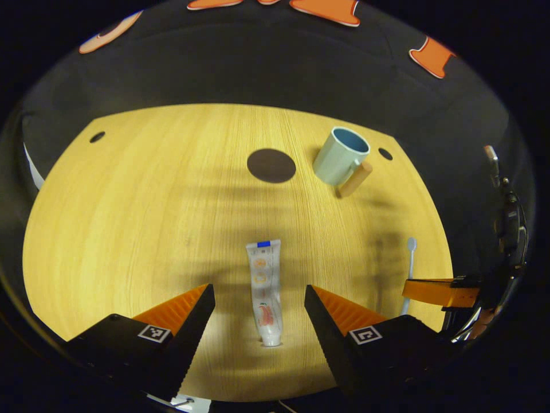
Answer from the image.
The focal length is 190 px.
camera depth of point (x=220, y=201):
0.26 m.
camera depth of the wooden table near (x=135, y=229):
0.20 m.
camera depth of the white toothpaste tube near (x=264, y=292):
0.20 m.
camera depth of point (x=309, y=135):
0.41 m.
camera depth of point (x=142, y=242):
0.20 m.
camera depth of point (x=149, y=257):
0.19 m.
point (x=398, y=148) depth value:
0.51 m.
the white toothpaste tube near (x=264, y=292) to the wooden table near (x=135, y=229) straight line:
0.20 m.
